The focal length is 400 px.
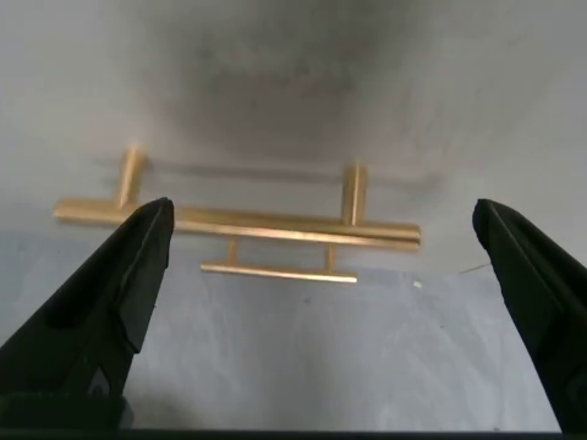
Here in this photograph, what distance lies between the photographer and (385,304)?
55.4 cm

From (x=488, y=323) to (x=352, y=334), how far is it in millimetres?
186

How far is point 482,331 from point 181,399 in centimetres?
41.7

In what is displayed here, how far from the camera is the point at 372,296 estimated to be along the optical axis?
0.56 metres

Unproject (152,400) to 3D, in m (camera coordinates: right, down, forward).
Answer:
(-0.190, 0.243, 0.540)

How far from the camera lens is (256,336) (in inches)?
21.73

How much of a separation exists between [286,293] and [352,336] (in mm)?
107

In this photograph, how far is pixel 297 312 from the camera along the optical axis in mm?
556

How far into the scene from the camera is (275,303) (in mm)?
560

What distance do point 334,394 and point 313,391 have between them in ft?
0.09

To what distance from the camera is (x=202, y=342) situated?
1.814 ft

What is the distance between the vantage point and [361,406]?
1.723ft

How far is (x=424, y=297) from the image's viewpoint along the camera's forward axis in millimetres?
554

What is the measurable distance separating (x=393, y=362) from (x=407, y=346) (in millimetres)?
29

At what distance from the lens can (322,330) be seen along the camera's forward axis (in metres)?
0.55

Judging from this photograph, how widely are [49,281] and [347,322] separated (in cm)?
43.3

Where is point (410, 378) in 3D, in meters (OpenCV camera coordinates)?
(0.156, 0.210, 0.530)

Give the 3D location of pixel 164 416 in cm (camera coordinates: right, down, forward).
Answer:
(-17.2, 26.3, 53.7)
